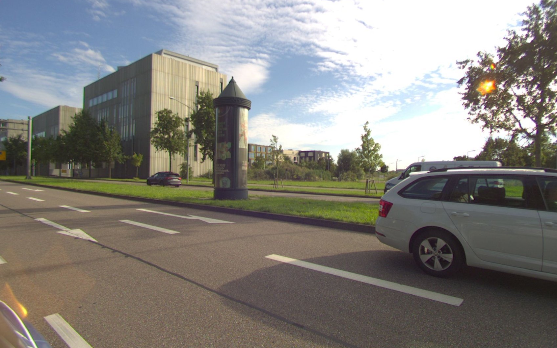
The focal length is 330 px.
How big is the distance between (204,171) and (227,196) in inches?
2323

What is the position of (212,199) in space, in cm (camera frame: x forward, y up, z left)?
(1486, -109, 297)

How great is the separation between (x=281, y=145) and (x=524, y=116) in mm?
18098

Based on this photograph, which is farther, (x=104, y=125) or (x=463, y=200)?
(x=104, y=125)

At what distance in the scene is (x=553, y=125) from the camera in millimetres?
16785

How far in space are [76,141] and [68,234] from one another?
6300cm

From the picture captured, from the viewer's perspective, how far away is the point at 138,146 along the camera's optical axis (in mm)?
65563

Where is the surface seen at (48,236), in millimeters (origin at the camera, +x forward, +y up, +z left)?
(7386, -1331, 5080)

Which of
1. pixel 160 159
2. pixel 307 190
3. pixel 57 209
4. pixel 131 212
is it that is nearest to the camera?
pixel 131 212

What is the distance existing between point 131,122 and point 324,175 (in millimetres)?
41224

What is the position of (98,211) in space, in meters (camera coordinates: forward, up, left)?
(12.06, -1.30, 6.52)

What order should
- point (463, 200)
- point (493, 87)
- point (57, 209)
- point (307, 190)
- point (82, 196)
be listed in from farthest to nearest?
point (307, 190)
point (82, 196)
point (493, 87)
point (57, 209)
point (463, 200)

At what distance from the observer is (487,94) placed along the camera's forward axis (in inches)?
803

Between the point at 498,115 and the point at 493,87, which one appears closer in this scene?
the point at 493,87

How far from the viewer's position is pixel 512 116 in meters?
18.1

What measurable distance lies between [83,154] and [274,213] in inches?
2516

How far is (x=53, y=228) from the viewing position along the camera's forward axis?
850 centimetres

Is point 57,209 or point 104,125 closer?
point 57,209

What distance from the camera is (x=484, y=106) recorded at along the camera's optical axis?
20672 millimetres

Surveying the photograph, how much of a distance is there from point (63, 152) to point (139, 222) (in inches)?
2837

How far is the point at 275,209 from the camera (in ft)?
34.7

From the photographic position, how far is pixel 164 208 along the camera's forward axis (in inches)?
516

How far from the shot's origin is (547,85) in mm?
18378
